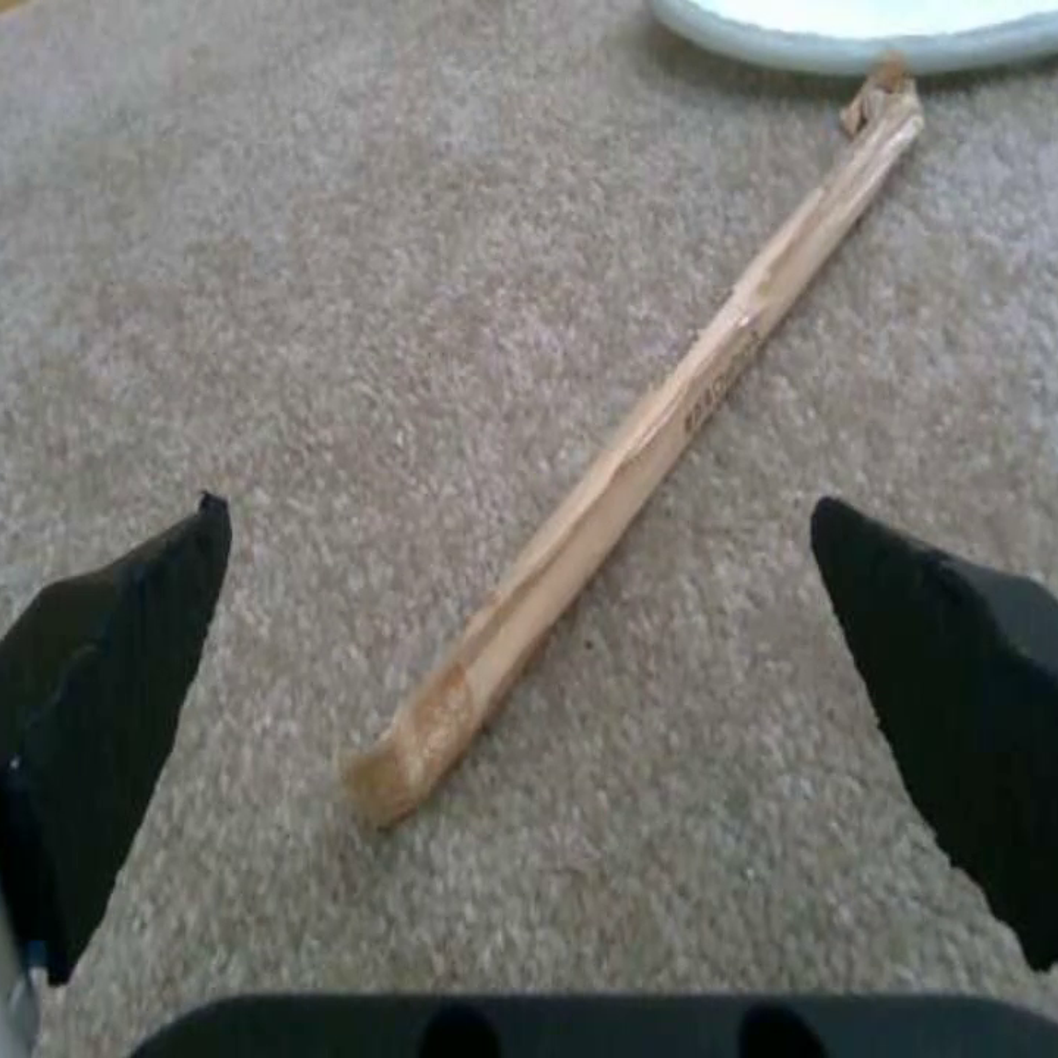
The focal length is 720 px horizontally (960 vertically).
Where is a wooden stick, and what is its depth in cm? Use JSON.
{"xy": [672, 412], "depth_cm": 17.6}
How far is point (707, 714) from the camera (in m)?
0.152
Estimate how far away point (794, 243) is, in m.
0.203
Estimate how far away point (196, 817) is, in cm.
15.7
